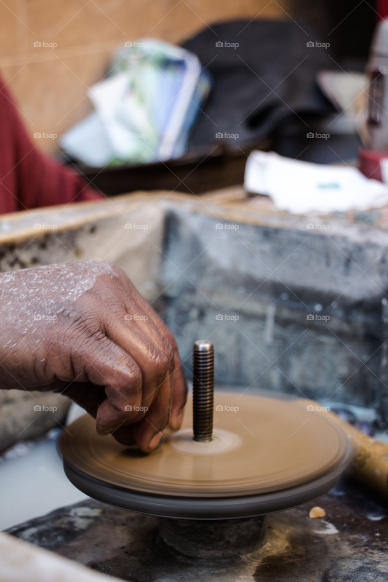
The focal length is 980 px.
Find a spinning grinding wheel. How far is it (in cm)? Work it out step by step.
Pixel: (214, 458)
Edge pixels: (65, 467), (350, 446)
Span in the image = sqrt((350 - 65)**2 + (467 - 446)**2) = 286 px
True span ~ 19.3 cm
Depth = focal length * true span / span in the image = 980 * 19.3 / 286 = 66.1 cm
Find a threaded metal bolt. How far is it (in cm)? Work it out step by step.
Pixel: (203, 390)
Edge pixels: (202, 441), (203, 341)
Span in the image = sqrt((203 - 202)**2 + (441 - 341)**2) = 100 px
True span ~ 6.9 cm
Depth = focal length * true span / span in the image = 980 * 6.9 / 100 = 67.6 cm
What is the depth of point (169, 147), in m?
1.575
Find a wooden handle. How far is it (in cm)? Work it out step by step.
Pixel: (363, 453)
Edge pixels: (303, 398), (387, 500)
Span in the image = sqrt((387 - 303)**2 + (500 - 398)**2) = 132 px
True span ~ 9.9 cm
Depth = focal length * true span / span in the image = 980 * 9.9 / 132 = 73.5 cm
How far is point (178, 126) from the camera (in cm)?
158.3
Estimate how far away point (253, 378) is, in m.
0.959
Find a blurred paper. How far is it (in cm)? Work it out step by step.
Pixel: (141, 107)
Edge pixels: (83, 160), (195, 56)
Span in the image = sqrt((195 - 83)**2 + (160 - 56)**2) = 153 px
True span ~ 24.5 cm
Depth = focal length * true span / span in the image = 980 * 24.5 / 153 = 156.9 cm
